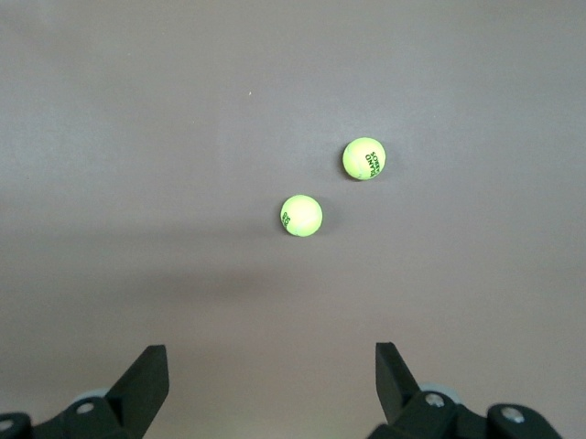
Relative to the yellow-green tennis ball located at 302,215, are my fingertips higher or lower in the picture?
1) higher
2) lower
2)
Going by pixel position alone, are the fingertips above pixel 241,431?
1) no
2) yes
2)
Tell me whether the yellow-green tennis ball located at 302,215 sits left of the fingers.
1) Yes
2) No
2)
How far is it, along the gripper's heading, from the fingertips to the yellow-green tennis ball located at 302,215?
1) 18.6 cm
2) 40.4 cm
2)
